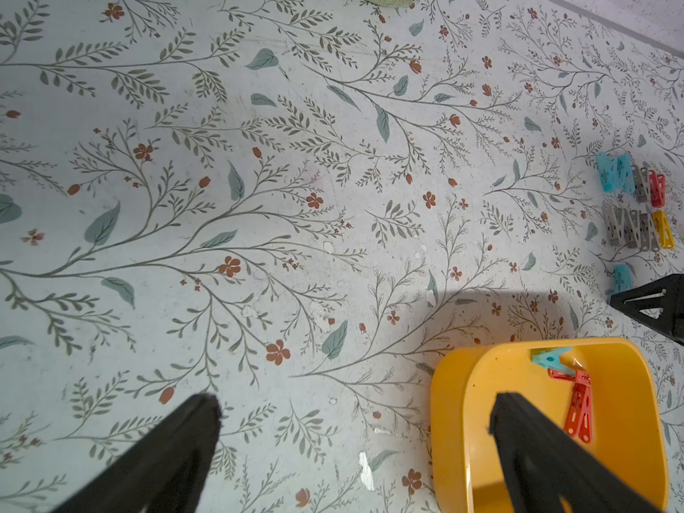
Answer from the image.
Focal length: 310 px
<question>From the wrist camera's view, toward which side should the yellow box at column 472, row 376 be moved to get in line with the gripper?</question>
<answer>left</answer>
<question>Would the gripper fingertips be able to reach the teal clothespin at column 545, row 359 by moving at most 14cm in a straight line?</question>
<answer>no</answer>
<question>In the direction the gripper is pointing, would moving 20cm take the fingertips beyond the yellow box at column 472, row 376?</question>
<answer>yes</answer>
